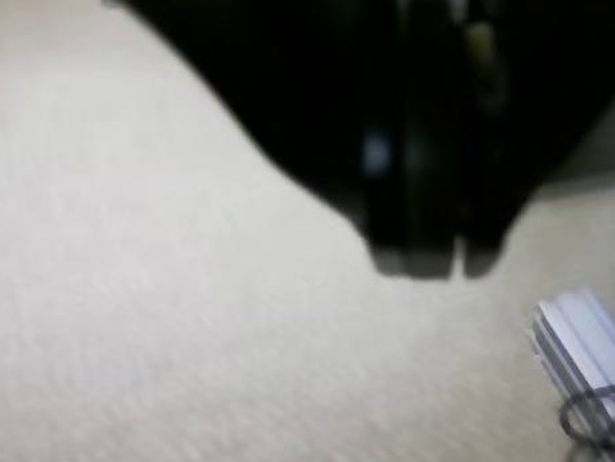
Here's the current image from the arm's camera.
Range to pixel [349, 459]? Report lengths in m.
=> The depth of pixel [349, 459] is 0.667 meters.
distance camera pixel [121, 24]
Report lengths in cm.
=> Seen from the camera, pixel [121, 24] lies at a depth of 118.2 centimeters.
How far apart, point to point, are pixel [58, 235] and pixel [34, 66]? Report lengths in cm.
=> Pixel [58, 235] and pixel [34, 66] are 36.1 centimeters apart.
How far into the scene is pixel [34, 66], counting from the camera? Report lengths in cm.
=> In camera coordinates, pixel [34, 66] has a depth of 110.1 centimeters.
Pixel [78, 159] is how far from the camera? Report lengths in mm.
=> Pixel [78, 159] sits 954 millimeters from the camera.
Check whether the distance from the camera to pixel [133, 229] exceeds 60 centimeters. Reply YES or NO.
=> YES.
